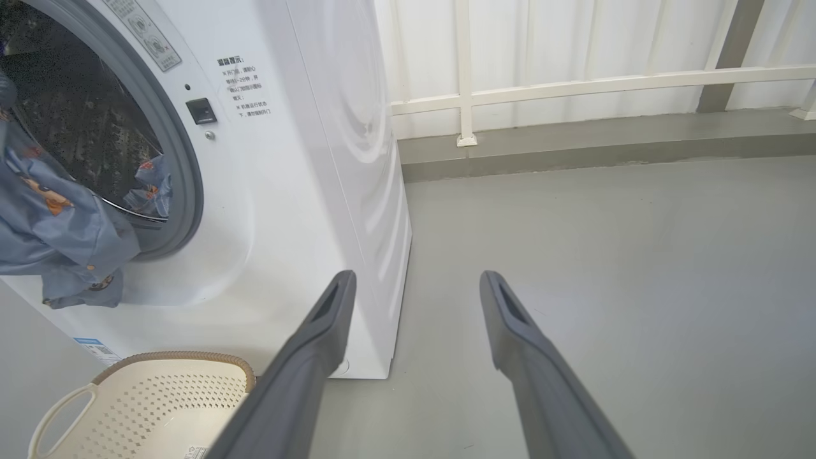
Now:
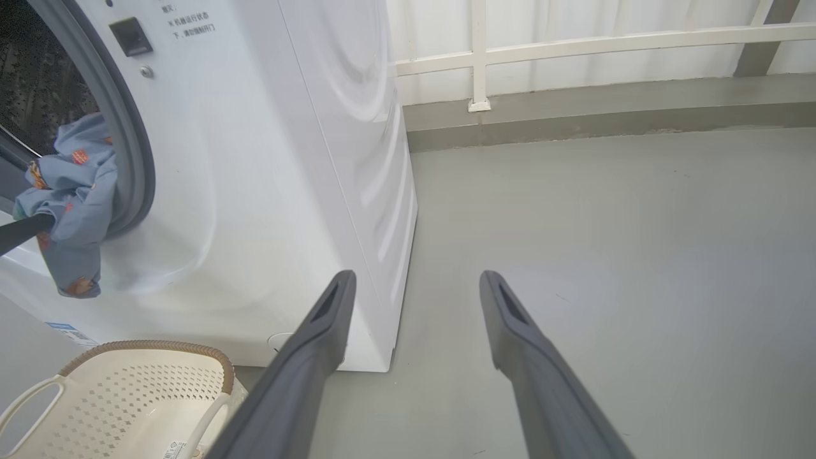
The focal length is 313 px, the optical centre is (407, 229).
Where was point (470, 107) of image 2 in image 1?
[459, 142]
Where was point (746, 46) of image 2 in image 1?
[704, 87]
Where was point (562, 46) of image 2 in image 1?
[539, 89]
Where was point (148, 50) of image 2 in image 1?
[213, 120]
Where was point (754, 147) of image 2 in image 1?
[713, 176]
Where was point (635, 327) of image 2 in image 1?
[602, 337]
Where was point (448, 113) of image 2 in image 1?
[439, 148]
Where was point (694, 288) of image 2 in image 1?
[654, 302]
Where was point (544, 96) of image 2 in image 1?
[525, 132]
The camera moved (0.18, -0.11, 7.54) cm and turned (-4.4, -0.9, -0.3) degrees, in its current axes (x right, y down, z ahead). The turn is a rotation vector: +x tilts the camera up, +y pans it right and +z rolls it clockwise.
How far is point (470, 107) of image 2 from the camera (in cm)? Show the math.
Same point in image 1: (459, 142)
Lens distortion: small
With the camera's turn undone = (459, 142) rotated by (4.4, 0.9, 0.3) degrees = (466, 115)
Disparity in y = 115 − 107 = 8 px, too small to triangulate
Depth ≈ 92.9 cm
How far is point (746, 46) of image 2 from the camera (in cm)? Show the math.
Same point in image 1: (704, 87)
Lens distortion: too large to triangulate
Depth ≈ 85.0 cm
